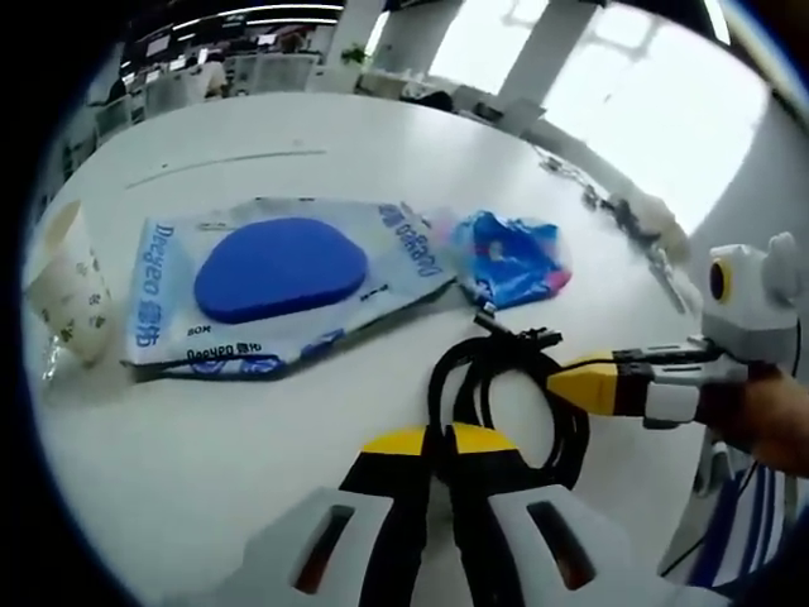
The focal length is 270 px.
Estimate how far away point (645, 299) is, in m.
0.364
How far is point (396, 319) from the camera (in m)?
0.160
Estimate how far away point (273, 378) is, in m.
0.113
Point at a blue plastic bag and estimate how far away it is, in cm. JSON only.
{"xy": [510, 258], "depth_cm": 22.6}
